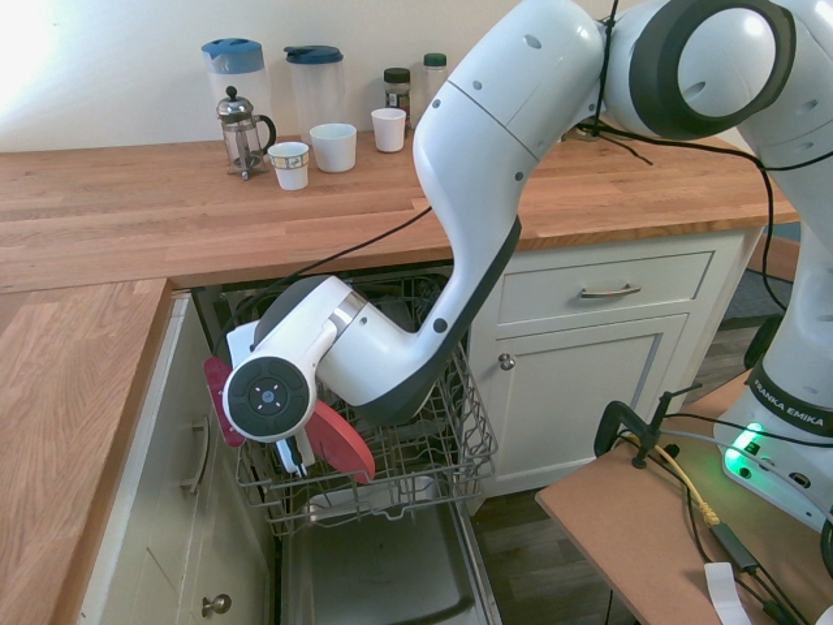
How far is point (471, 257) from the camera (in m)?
0.449
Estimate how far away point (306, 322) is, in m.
0.482
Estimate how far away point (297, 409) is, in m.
0.448
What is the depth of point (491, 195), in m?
0.420
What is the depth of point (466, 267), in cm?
45.5
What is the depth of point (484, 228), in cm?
43.5
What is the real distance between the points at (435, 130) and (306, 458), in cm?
40.7
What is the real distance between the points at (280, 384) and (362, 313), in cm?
11.3
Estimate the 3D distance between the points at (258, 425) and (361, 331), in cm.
12.9
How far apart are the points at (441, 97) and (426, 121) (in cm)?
2.3
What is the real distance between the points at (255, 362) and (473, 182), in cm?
23.9
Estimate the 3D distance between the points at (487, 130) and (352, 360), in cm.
24.3
